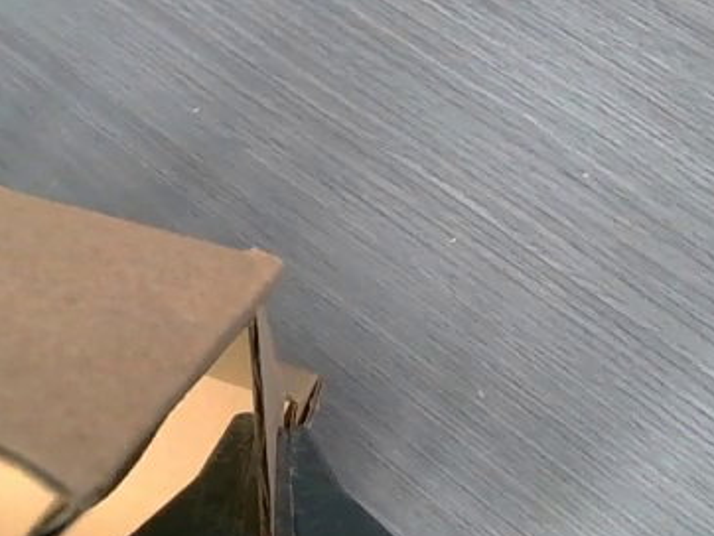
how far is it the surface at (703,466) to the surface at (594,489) Approx. 3.5 centimetres
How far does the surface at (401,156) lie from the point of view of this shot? Approx. 28.0 centimetres
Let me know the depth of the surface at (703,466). Approx. 25.3 centimetres
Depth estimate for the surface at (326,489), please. Approx. 10.2 centimetres
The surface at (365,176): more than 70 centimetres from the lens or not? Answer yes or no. No
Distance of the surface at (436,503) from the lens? Approx. 25.7 centimetres
